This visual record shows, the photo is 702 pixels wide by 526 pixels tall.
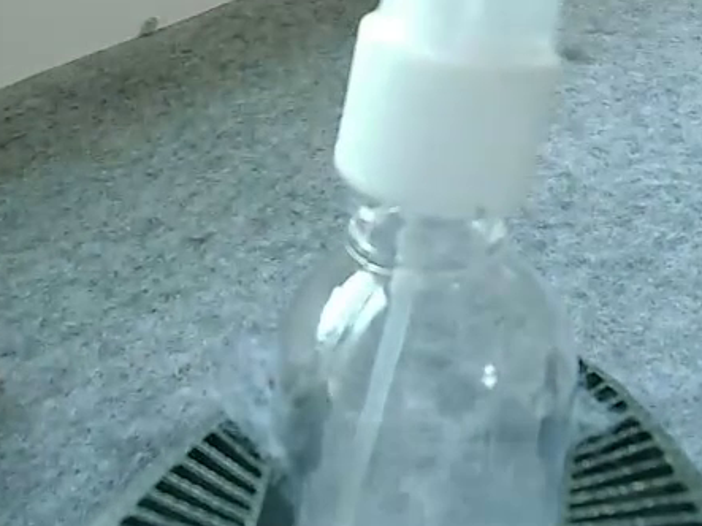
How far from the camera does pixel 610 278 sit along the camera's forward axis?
0.269 meters

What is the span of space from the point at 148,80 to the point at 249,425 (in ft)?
1.154

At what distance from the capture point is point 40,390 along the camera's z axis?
257 mm

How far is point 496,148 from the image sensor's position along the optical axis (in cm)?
8.8

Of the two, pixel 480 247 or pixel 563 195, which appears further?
pixel 563 195

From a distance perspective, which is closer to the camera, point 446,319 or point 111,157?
point 446,319

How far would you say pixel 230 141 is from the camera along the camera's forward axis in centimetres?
36.4

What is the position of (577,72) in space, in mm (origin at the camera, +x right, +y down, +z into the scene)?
(120, -101, 379)

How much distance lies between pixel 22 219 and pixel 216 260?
0.336ft

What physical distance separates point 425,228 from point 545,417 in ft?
0.110

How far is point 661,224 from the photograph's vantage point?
28.8 cm

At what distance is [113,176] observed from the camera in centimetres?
35.1

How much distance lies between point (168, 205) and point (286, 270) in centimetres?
7.5

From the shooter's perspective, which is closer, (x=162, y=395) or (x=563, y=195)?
(x=162, y=395)

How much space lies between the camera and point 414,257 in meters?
0.096

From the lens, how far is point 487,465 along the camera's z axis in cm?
10.2

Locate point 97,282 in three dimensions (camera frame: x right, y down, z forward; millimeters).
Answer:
(-104, 8, 296)

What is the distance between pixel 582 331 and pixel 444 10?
0.624ft

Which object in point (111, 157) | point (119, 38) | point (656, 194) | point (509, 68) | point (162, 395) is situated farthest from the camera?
point (119, 38)

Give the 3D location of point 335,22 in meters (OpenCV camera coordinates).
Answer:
(-0.010, -0.150, 0.449)

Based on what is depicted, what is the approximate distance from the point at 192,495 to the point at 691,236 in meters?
0.244

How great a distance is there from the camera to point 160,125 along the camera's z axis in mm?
380

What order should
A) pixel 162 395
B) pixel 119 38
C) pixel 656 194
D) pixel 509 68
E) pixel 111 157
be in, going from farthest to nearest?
pixel 119 38 > pixel 111 157 > pixel 656 194 > pixel 162 395 > pixel 509 68
